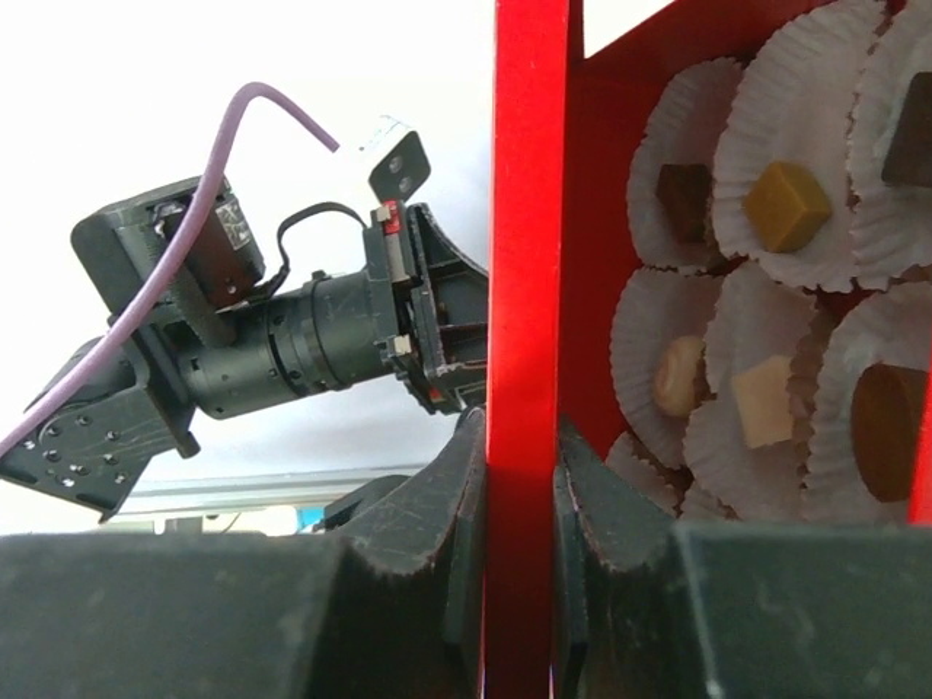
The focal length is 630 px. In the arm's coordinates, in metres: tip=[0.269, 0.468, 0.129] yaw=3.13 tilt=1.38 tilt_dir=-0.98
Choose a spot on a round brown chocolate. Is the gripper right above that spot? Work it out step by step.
Round brown chocolate: pixel (889, 393)
Where the gripper would land: (858, 419)
Error right in the image: about 0.012 m
Error up in the image: about 0.008 m
Image right, in the arm's axes = (cos(yaw), sin(yaw)) = (cos(3.13), sin(3.13)) = (-1.000, 0.012)
Image up, in the arm's axes = (-sin(yaw), cos(yaw)) = (-0.012, -1.000)
Move = error right * image right + error up * image up = 0.012 * (-1.000, 0.012) + 0.008 * (-0.012, -1.000) = (-0.012, -0.008) m
Target = tip + move = (0.269, 0.468) + (-0.012, -0.008) = (0.257, 0.460) m
Length of the move = sqrt((-0.012)^2 + (-0.008)^2) = 0.014 m
Lined up (within 0.02 m)? 0.014 < 0.02, so yes
